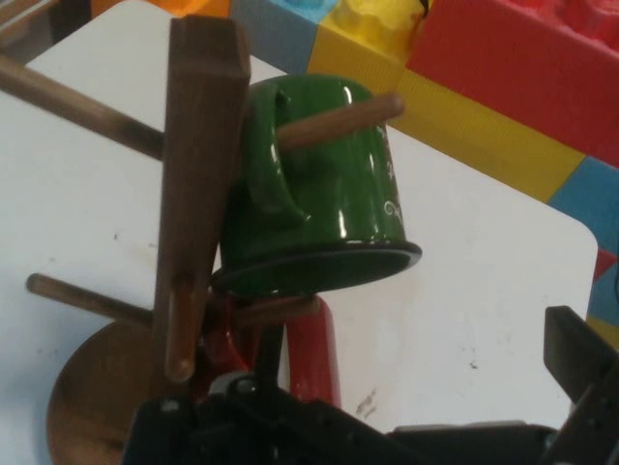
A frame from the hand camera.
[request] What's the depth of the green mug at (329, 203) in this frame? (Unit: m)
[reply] It's about 0.222 meters away.
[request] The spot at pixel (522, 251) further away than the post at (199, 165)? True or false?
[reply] True
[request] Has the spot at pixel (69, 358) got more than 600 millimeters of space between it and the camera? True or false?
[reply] False
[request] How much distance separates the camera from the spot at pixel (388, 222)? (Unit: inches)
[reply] Around 9.1 inches.
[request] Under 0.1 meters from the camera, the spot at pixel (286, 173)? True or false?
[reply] False
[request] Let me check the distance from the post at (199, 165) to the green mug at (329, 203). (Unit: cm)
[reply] That's roughly 5.3 centimeters.
